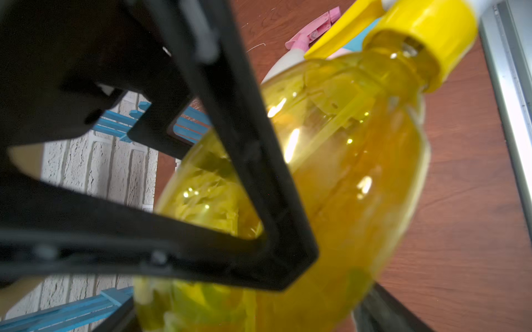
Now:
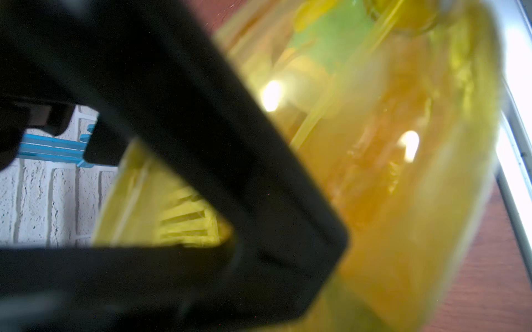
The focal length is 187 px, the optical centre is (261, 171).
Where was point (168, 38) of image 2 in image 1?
moved
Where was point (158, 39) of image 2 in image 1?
moved
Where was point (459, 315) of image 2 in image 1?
[468, 314]
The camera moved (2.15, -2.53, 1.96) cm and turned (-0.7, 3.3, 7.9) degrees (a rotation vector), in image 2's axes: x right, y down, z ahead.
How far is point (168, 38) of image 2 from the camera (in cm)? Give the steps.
Match in image 1: it moved, so can't triangulate
Estimated depth ≈ 2.7 cm
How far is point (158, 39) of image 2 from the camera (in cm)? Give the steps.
Match in image 1: it moved, so can't triangulate
Estimated depth ≈ 2.6 cm
